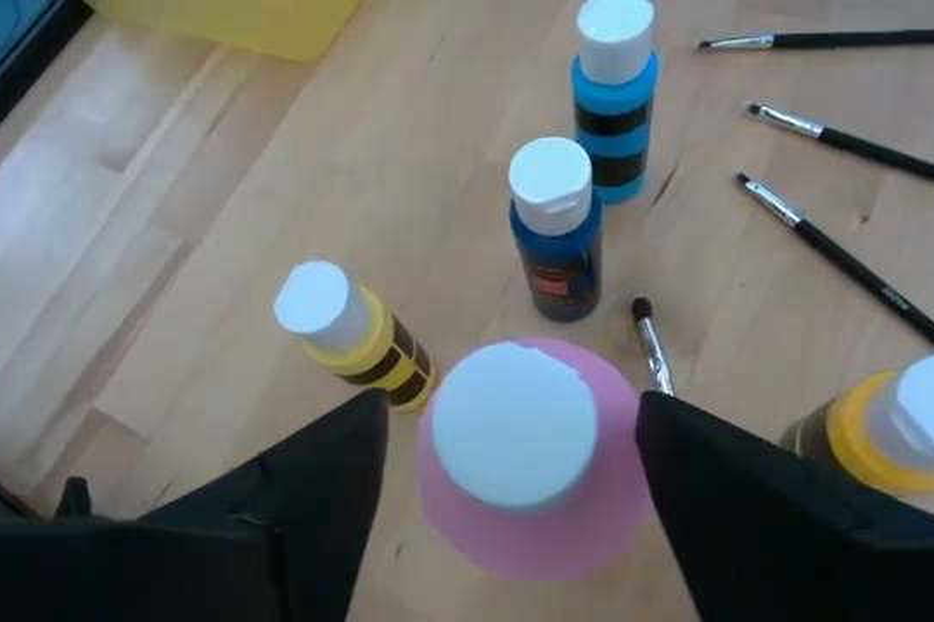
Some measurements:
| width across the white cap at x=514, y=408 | 1.2 in. |
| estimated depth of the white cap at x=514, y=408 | 3.8 in. |
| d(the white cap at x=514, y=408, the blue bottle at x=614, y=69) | 6.4 in. |
